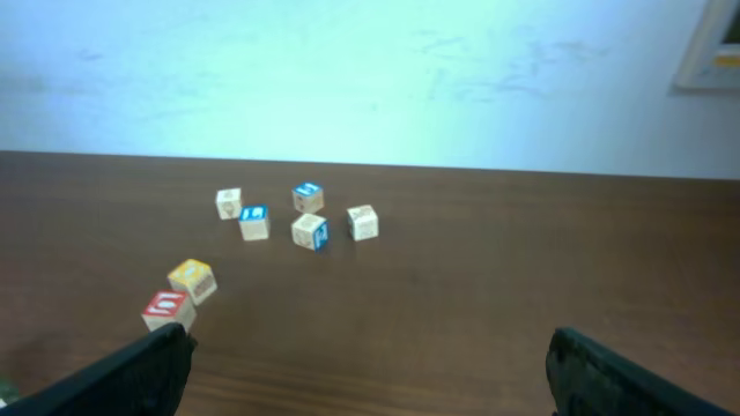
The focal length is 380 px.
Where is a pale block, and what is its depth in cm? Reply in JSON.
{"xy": [191, 277], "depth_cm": 37.2}
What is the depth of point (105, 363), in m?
0.070
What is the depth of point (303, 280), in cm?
41.0
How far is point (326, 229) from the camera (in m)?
0.456
